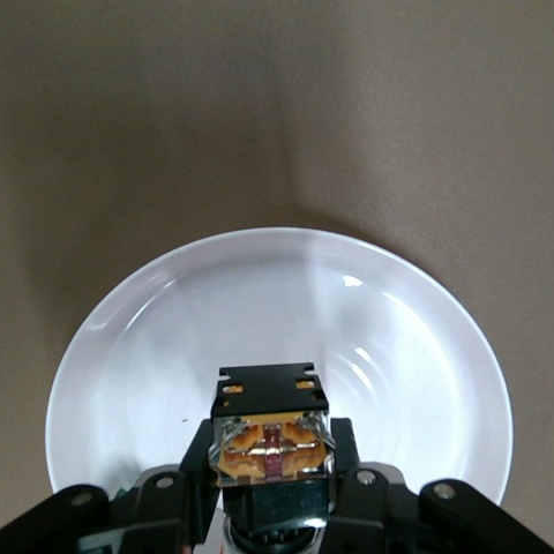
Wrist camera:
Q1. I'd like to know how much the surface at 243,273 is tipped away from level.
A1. 14 degrees

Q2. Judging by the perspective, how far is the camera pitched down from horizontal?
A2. 78 degrees

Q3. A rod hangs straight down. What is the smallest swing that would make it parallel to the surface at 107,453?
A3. 70 degrees

